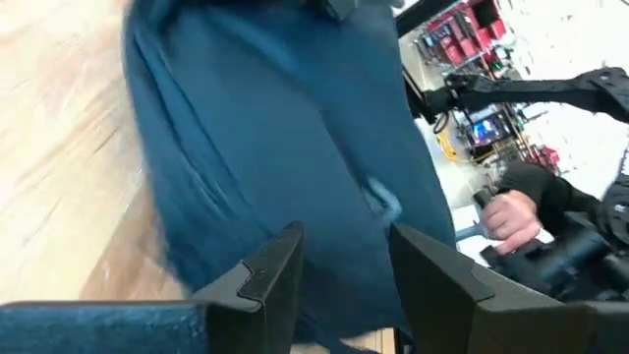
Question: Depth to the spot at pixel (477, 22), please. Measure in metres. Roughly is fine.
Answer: approx. 3.34 m

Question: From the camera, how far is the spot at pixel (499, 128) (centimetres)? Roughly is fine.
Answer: approx. 323 cm

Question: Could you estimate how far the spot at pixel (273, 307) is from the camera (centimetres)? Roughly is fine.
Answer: approx. 6 cm

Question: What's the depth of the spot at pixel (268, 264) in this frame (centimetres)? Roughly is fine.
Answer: approx. 7 cm

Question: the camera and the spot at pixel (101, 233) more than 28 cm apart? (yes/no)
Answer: no

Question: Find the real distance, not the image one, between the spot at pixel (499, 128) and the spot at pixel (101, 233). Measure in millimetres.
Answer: approx. 3693 mm

